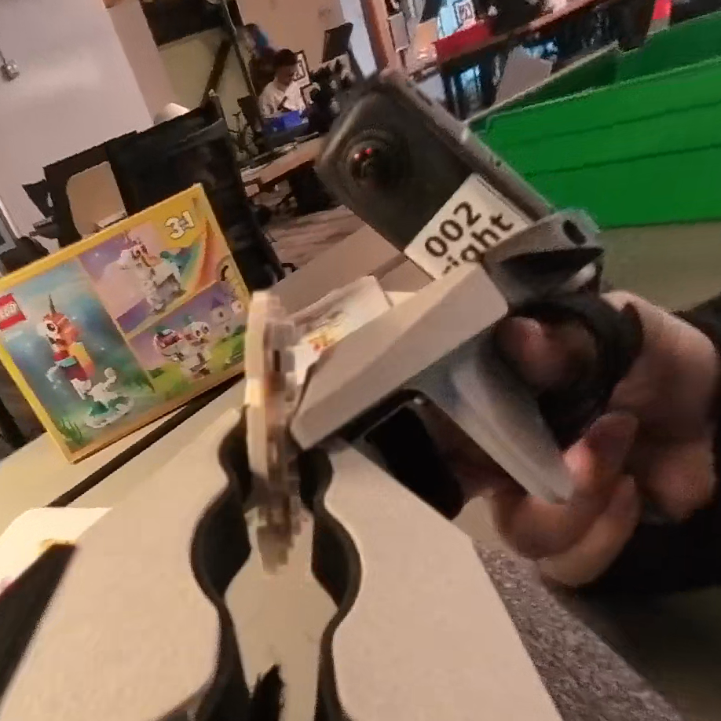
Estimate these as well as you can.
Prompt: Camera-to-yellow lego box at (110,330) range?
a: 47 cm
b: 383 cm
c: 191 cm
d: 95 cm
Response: a

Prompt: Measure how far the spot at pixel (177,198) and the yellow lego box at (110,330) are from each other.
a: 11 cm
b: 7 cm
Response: a

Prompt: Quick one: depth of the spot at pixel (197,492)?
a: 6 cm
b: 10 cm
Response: b

